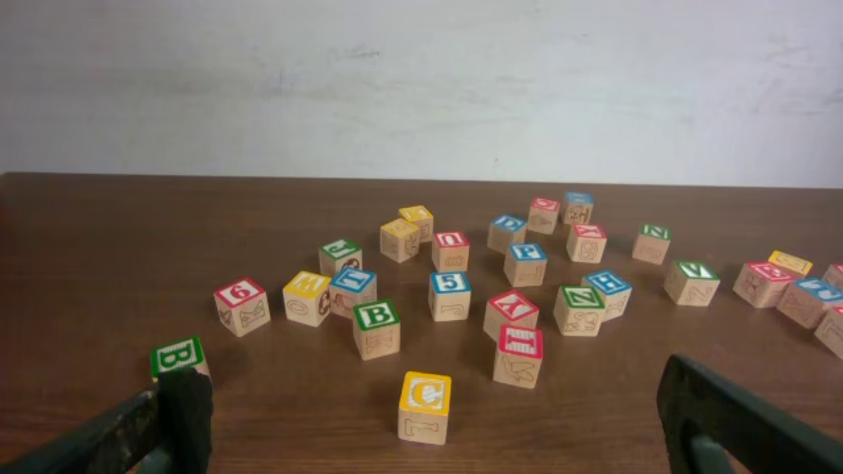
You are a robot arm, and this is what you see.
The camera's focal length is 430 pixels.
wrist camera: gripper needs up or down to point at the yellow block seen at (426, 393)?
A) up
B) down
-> B)
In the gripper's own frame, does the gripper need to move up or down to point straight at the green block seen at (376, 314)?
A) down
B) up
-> A)
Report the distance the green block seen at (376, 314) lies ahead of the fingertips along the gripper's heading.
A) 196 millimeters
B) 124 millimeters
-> A)
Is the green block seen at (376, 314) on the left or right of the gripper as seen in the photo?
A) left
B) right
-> A)
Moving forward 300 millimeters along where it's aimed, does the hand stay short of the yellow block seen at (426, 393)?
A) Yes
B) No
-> B)
